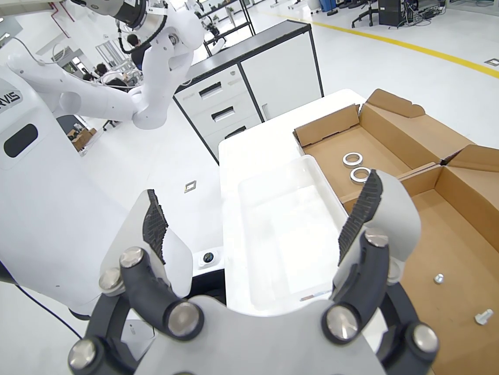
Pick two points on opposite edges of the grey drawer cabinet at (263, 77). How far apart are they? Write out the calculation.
True size ≈ 74.0 cm
Opposite edges: (190, 122), (314, 46)
Size in pixels = √((314 - 190)² + (122 - 46)²) = 145 px
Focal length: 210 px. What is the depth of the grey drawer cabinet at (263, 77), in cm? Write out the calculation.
Depth = focal length × true size / size in pixels = 210 × 74.0 / 145 = 107.2 cm
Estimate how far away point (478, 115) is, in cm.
134.3
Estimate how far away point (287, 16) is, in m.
4.93
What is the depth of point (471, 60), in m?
1.77
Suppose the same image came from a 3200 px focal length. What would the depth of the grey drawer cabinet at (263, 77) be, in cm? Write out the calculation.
Depth = focal length × true size / size in pixels = 3200 × 74.0 / 145 = 1633.1 cm
